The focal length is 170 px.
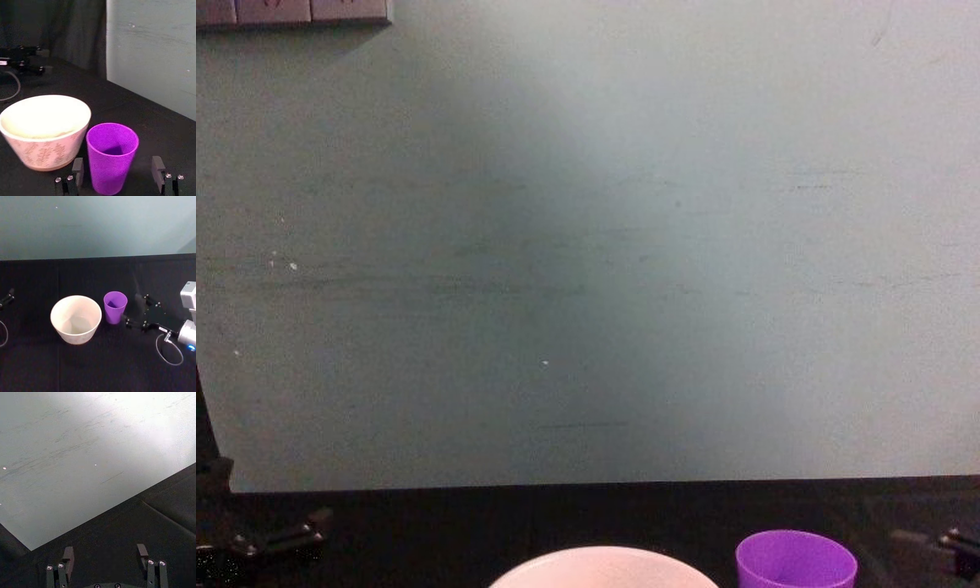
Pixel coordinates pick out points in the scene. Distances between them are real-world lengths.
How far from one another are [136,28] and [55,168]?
75.6cm

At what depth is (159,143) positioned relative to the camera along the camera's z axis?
32.6 centimetres

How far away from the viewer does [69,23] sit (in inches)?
35.00

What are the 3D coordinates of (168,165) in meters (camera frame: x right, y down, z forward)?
(0.119, 0.113, 0.278)

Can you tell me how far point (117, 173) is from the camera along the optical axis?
0.20 metres

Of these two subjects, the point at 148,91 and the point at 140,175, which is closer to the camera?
the point at 140,175

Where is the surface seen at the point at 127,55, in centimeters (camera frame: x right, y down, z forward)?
(15.6, -22.4, 90.0)

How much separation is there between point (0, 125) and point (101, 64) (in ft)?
2.41

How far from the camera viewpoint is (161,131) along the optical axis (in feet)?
1.18

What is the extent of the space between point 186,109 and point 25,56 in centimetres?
64.5

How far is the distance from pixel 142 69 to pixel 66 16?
47.0 centimetres

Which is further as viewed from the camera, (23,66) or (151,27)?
(151,27)

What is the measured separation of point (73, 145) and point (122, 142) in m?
0.07

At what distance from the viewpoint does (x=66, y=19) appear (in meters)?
0.87

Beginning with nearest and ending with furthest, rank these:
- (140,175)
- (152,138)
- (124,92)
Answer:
(140,175), (152,138), (124,92)

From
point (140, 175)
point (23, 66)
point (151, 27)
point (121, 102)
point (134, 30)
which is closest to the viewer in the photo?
point (140, 175)

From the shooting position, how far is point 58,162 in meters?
0.24

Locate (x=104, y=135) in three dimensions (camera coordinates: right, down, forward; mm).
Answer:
(10, 53, 236)

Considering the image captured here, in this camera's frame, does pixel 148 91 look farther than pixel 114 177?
Yes

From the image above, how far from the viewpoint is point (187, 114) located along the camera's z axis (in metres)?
0.71

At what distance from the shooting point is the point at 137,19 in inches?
31.46

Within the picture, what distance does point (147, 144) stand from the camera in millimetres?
321
